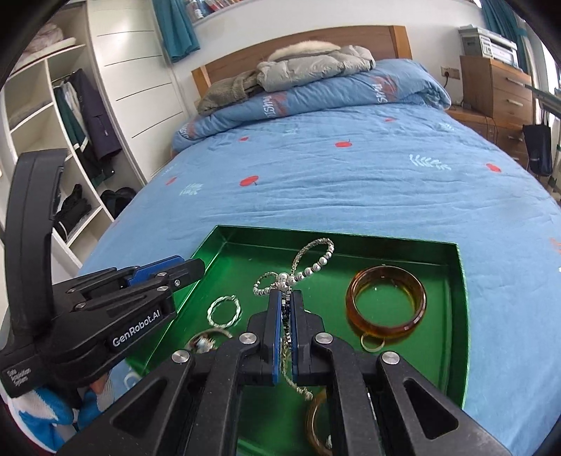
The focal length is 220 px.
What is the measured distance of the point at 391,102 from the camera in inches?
31.47

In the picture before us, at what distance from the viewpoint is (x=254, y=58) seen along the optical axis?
3.591 ft

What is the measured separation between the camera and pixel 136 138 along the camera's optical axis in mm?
1042

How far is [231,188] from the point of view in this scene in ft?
1.485

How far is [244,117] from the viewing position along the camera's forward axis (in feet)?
3.184

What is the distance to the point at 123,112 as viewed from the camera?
895 mm

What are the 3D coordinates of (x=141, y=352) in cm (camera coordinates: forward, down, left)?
(18.1, 12.9, 16.5)

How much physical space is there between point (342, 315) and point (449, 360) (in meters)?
0.112

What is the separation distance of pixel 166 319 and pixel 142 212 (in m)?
0.601

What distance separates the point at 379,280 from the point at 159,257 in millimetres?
347

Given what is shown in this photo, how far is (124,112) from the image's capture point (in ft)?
2.981

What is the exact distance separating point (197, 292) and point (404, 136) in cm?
60.8

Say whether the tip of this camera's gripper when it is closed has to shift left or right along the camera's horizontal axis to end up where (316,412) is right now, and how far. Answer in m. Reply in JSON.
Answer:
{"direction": "right", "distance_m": 0.022}

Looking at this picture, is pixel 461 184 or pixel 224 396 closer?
pixel 224 396

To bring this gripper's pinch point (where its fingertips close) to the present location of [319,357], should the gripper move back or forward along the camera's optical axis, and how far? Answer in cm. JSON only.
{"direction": "back", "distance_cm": 6.1}

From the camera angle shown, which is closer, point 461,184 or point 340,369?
point 340,369

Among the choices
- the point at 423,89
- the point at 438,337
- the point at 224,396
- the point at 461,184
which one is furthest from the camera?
the point at 423,89

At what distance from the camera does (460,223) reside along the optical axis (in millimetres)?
225

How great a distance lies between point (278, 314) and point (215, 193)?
0.415 meters

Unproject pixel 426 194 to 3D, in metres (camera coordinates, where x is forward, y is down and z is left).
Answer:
(0.288, -0.072, -0.226)

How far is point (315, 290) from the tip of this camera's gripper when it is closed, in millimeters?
94

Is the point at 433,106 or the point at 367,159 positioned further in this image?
the point at 433,106

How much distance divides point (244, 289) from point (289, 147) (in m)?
0.454

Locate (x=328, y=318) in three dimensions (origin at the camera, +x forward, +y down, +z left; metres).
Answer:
(0.190, 0.074, -0.040)

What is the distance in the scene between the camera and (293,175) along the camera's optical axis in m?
0.423

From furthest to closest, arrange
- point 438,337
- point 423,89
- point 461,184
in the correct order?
point 423,89 > point 461,184 > point 438,337

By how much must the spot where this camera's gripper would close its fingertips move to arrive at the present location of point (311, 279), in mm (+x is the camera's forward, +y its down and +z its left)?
(98, 7, -27)
